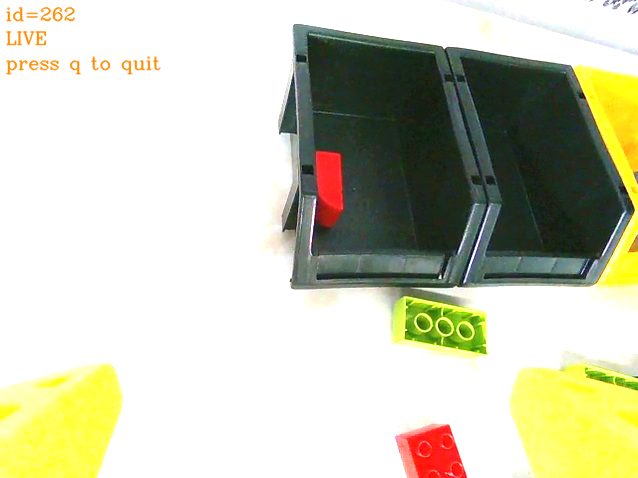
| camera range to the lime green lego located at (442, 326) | 27.9 cm |
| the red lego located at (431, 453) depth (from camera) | 23.3 cm |
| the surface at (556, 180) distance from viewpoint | 33.3 cm |
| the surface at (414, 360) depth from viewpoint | 27.9 cm |
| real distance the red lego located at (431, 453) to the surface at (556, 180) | 24.8 cm |
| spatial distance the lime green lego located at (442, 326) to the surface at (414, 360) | 3.2 cm |
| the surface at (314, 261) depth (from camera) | 24.7 cm |
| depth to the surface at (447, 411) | 26.9 cm |
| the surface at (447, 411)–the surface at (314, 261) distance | 14.2 cm |
